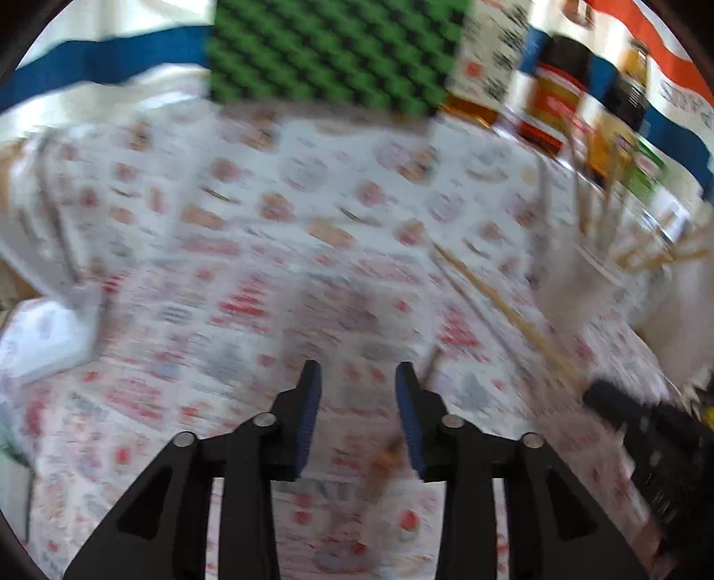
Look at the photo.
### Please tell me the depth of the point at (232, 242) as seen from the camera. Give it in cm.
25.2 cm

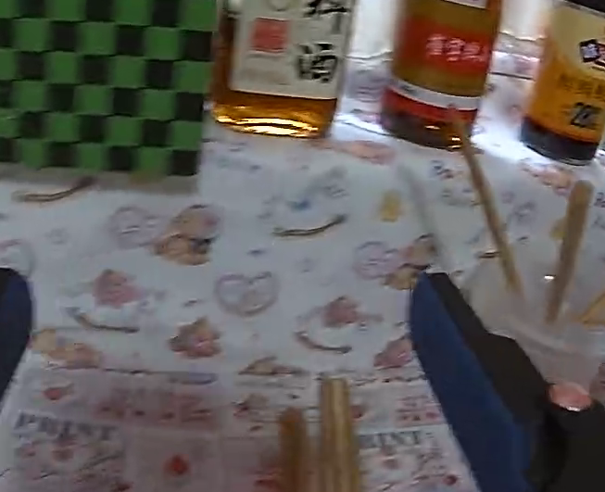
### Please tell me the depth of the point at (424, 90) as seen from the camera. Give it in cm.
31.1 cm

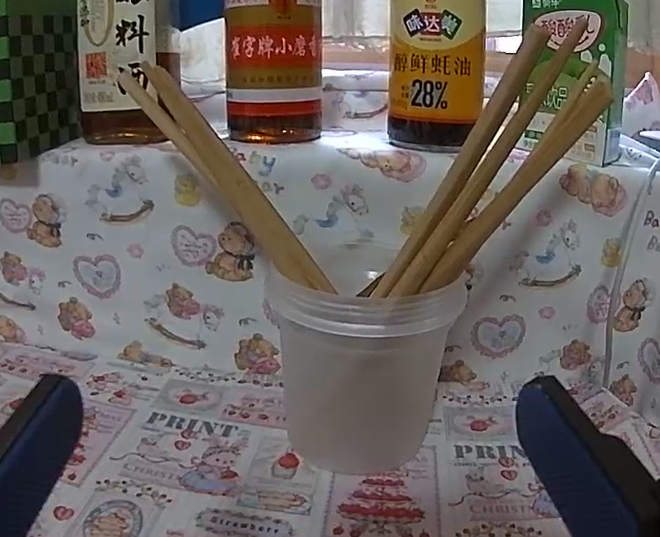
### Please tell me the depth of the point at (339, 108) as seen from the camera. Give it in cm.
37.5 cm

